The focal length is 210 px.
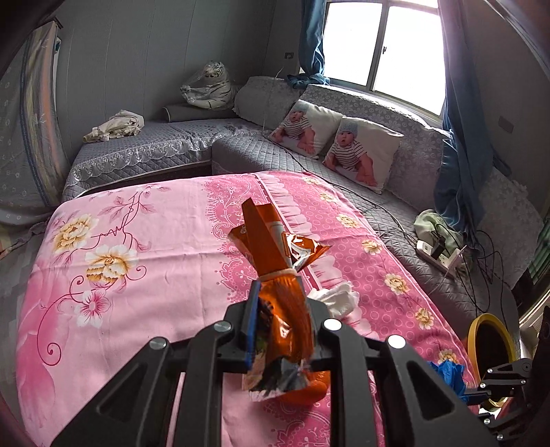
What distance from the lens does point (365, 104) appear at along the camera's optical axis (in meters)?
1.10

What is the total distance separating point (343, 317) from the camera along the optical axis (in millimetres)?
264

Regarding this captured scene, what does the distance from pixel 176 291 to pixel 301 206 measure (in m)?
0.30

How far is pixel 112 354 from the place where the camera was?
15.9 cm

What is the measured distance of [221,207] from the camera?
0.40m

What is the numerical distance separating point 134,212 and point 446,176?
1215 mm

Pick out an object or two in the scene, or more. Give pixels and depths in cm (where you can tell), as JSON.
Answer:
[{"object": "grey quilted sofa", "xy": [346, 190]}, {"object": "yellow-rimmed bin", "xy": [476, 330]}, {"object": "orange snack wrapper", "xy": [278, 275], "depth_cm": 12.4}]

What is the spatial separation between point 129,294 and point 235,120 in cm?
191.3

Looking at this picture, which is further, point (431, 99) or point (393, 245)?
point (431, 99)

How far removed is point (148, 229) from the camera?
0.32 metres

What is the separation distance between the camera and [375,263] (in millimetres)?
344

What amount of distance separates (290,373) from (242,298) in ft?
0.67

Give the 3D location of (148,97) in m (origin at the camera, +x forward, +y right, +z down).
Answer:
(1.416, -1.204, -1.296)

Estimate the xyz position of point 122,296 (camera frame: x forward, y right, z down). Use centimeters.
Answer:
(21.9, -20.3, 8.4)

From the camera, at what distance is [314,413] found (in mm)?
160

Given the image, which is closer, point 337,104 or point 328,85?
point 337,104

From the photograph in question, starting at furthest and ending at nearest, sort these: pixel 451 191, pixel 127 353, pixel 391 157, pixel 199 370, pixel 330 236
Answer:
pixel 391 157, pixel 451 191, pixel 330 236, pixel 127 353, pixel 199 370

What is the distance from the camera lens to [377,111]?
3.485ft
